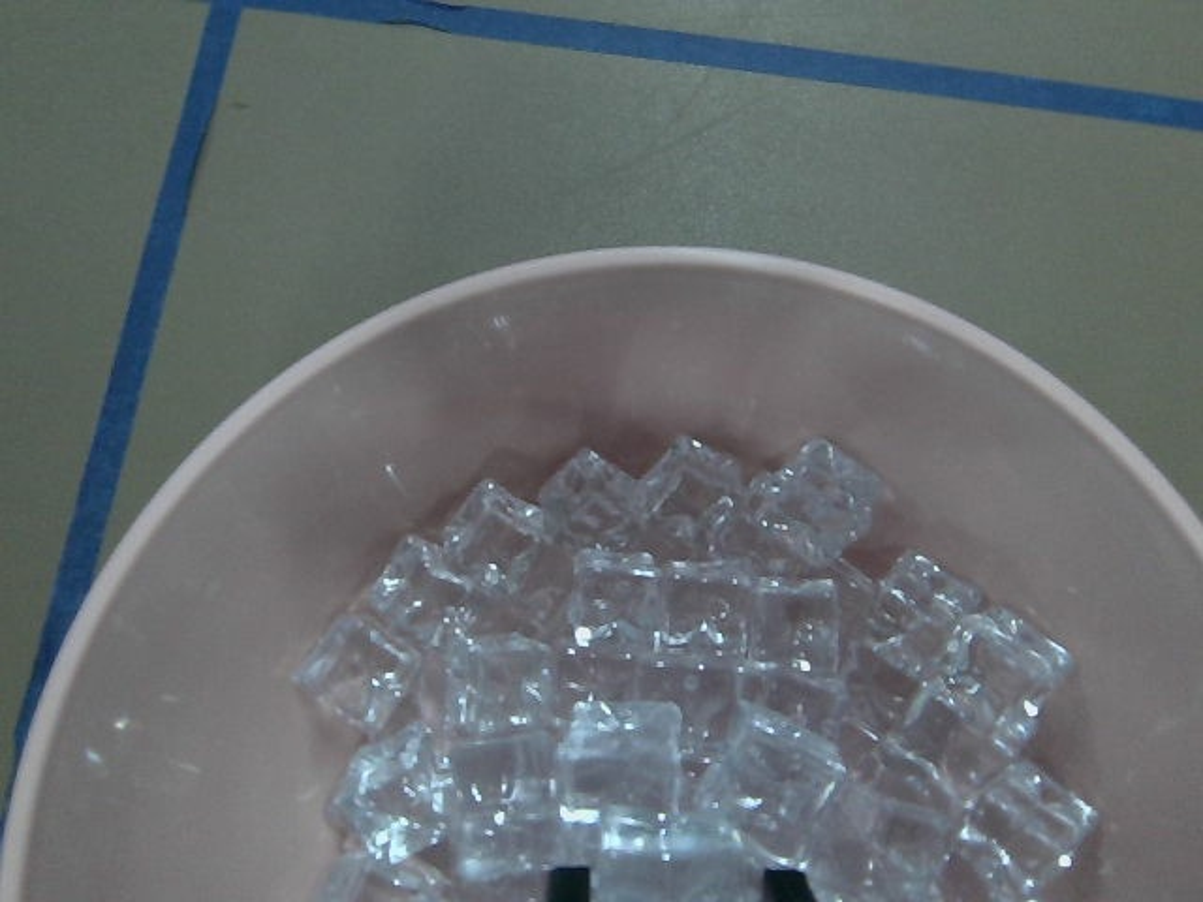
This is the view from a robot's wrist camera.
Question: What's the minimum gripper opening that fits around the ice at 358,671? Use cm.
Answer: 2.2 cm.

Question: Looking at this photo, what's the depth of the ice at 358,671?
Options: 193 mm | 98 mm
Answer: 193 mm

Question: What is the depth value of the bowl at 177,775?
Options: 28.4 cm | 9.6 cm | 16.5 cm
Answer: 16.5 cm

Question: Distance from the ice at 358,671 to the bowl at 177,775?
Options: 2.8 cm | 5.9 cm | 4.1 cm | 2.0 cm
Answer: 4.1 cm

